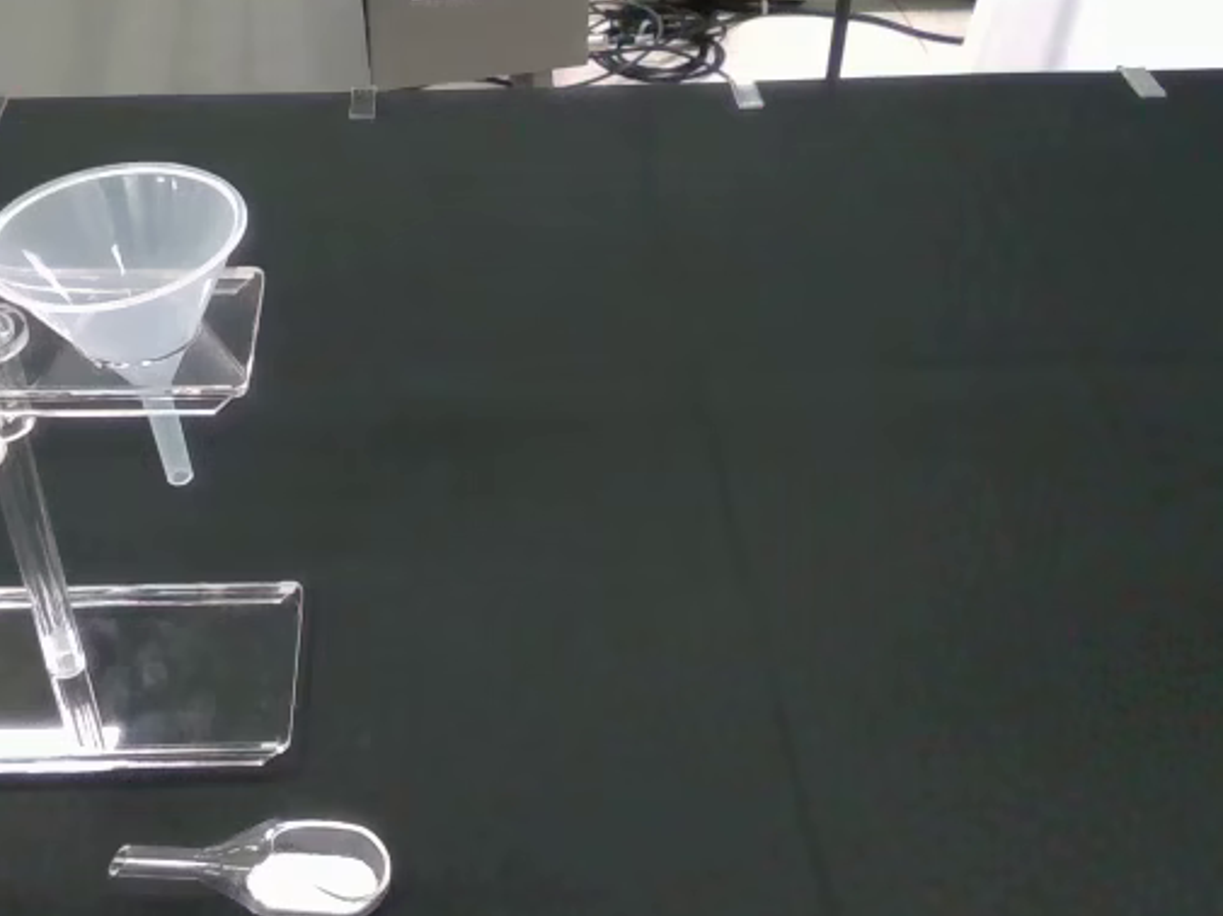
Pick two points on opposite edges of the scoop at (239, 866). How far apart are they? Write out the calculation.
True span ≈ 10.7 cm
Edge pixels: (115, 858), (391, 876)
Span in pixels = sqrt((391 - 115)^2 + (876 - 858)^2) = 277 px
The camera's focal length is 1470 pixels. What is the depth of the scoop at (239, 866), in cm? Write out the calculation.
Depth = focal length * true span / span in pixels = 1470 * 10.7 / 277 = 56.8 cm
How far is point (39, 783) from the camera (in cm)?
60.0
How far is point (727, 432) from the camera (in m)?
0.77
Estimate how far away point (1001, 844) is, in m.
0.58
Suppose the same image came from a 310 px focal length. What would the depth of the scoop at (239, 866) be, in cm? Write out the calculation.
Depth = focal length * true span / span in pixels = 310 * 10.7 / 277 = 12.0 cm
